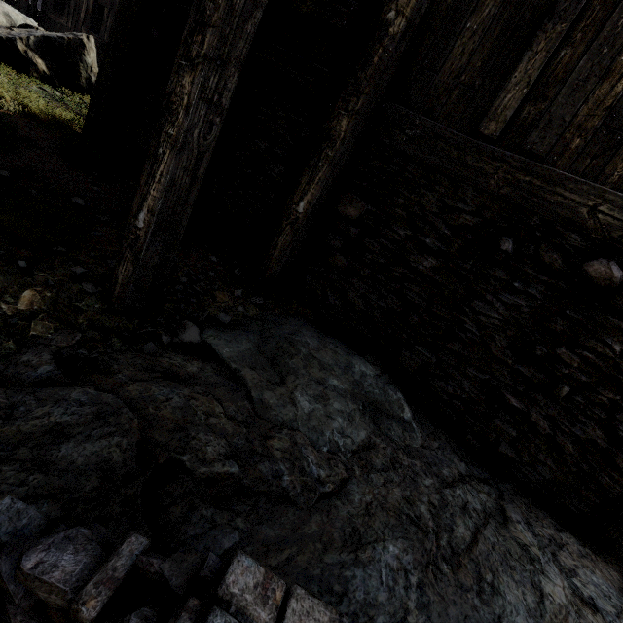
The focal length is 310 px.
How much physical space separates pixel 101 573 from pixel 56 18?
61.7 ft

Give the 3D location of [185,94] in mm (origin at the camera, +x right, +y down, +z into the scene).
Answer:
(-907, -1559, 2242)

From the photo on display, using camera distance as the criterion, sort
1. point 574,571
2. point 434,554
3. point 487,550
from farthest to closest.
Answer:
point 574,571
point 487,550
point 434,554

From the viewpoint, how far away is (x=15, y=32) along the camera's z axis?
7309mm

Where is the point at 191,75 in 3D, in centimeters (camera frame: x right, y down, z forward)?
(-85, -167, 220)

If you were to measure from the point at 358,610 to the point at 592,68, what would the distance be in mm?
4721

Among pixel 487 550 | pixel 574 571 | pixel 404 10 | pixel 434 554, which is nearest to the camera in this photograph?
pixel 434 554

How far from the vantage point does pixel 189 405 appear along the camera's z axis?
2.35 metres

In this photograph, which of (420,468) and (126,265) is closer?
(126,265)

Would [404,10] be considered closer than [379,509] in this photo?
No

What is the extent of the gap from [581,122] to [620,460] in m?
3.38

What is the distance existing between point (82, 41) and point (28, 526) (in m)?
11.4

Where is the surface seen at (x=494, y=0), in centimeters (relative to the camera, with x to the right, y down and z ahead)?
(188, -320, 320)

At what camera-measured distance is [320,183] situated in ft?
13.0

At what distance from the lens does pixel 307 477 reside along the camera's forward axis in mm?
2225

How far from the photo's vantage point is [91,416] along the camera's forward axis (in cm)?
182

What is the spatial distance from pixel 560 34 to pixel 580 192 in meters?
1.49

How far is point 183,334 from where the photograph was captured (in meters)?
3.11

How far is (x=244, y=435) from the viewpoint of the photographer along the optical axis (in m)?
2.34

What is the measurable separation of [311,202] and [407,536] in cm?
360

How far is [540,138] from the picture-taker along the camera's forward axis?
3.12m

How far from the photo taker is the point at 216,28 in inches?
82.5

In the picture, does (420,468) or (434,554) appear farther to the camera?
(420,468)
